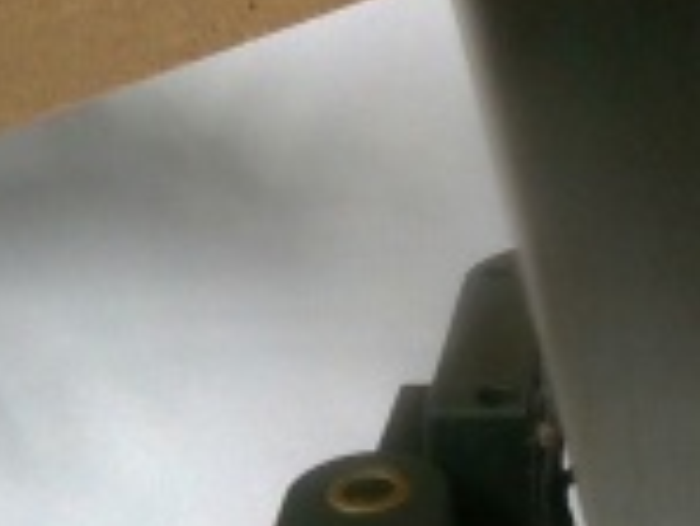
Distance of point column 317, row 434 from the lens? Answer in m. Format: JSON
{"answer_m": 0.222}
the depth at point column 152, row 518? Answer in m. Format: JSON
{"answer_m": 0.219}
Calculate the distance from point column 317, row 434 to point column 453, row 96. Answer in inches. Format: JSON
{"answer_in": 4.0}
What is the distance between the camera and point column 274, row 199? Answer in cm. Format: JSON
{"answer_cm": 26.3}
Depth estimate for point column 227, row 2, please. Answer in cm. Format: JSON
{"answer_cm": 16.1}
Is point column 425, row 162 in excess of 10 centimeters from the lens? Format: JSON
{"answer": true}
